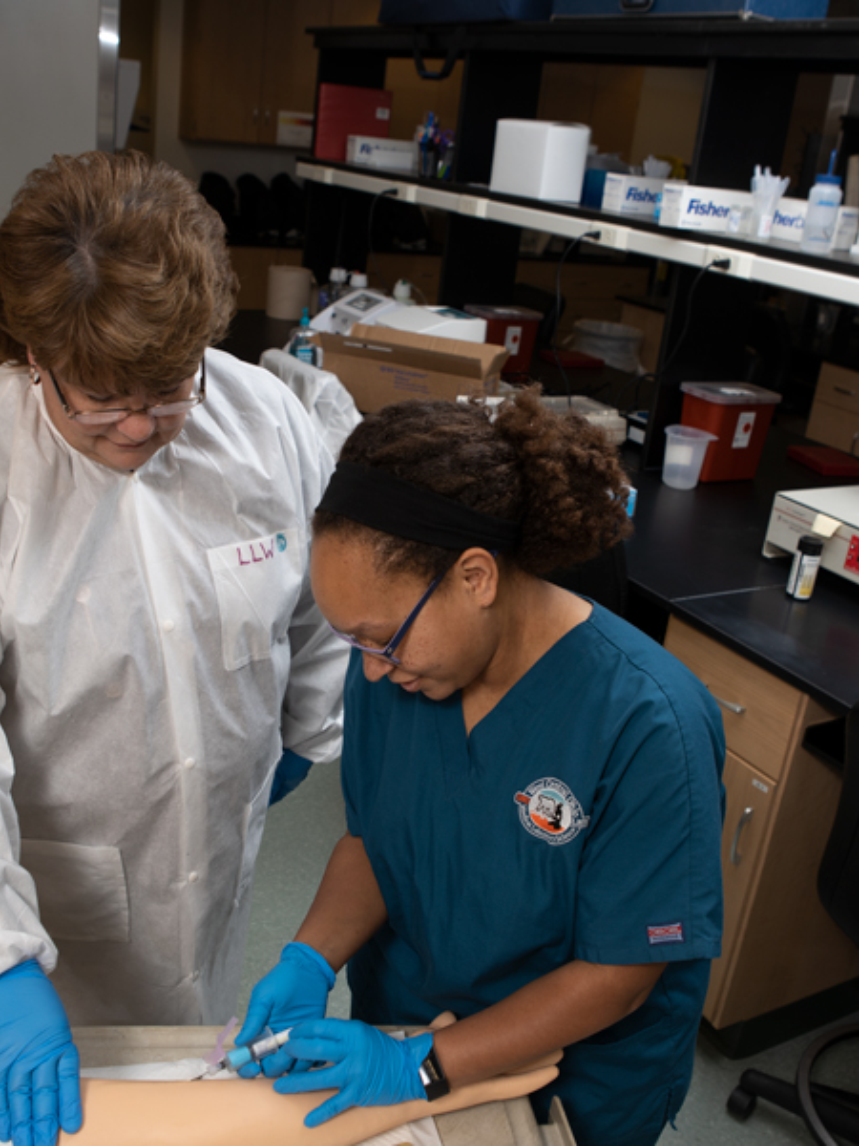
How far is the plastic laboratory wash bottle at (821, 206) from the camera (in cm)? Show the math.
Edges: (834, 148), (814, 251)
Physical size: about 22.4 cm
Size in pixels = sqrt((834 - 814)^2 + (251 - 148)^2) = 105 px
Focal length: about 1080 px
Distance from the camera = focal length * physical size / size in pixels = 1080 * 22.4 / 105 = 230.4 cm
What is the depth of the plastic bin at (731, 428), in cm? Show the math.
Edges: (682, 401), (779, 401)
Physical size: about 25.2 cm
Size in pixels = 779 - 682 = 97 px
Distance from the camera = focal length * physical size / size in pixels = 1080 * 25.2 / 97 = 280.6 cm
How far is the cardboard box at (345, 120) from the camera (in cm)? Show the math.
Edges: (343, 84), (343, 162)
Physical size: about 28.5 cm
Size in pixels = 162 - 84 = 78 px
Distance from the camera = focal length * physical size / size in pixels = 1080 * 28.5 / 78 = 394.6 cm
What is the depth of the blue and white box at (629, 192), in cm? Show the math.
Edges: (603, 190), (658, 198)
Physical size: about 14.1 cm
Size in pixels = sqrt((658 - 603)^2 + (198 - 190)^2) = 56 px
Distance from the camera = focal length * physical size / size in pixels = 1080 * 14.1 / 56 = 271.9 cm
